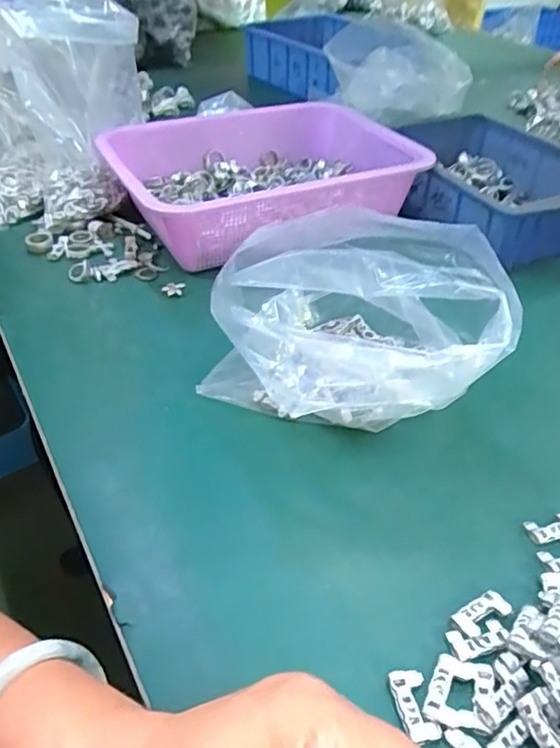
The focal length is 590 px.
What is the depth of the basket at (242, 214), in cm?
63.4
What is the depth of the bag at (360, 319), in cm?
39.8
